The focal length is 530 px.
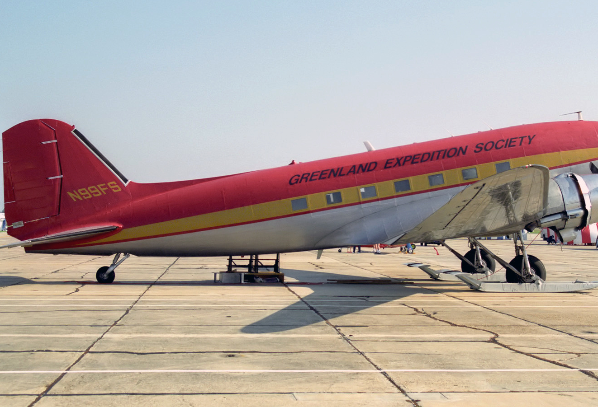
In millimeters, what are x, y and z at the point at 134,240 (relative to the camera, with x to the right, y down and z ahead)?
(-5484, 1237, 18135)

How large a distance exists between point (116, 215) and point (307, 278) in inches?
310

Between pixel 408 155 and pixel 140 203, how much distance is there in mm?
9287

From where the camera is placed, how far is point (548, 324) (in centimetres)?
1184

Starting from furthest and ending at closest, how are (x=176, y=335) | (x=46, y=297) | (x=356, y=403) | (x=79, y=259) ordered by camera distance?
(x=79, y=259) > (x=46, y=297) > (x=176, y=335) > (x=356, y=403)

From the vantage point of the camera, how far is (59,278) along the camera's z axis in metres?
21.6

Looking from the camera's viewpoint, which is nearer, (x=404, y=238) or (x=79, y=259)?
(x=404, y=238)

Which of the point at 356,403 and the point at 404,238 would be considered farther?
the point at 404,238

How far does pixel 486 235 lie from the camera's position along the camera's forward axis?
17630mm

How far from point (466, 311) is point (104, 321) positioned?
8771 mm

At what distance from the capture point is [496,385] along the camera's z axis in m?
7.28

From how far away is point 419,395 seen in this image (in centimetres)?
683

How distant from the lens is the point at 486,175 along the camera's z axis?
17625 millimetres

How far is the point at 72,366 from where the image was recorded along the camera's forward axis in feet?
27.0

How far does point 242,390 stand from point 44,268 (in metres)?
23.0

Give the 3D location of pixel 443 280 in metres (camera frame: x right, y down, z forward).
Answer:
(5.35, 2.87, 19.63)

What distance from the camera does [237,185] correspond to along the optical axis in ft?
60.0

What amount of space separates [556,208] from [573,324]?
6050 mm

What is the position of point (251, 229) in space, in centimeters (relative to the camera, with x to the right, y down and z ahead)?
(-158, 88, 1806)

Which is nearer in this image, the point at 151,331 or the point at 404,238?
the point at 151,331

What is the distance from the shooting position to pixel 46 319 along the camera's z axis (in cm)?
1217

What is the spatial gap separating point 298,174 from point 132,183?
19.2 ft

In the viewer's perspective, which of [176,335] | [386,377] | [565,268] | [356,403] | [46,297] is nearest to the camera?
[356,403]
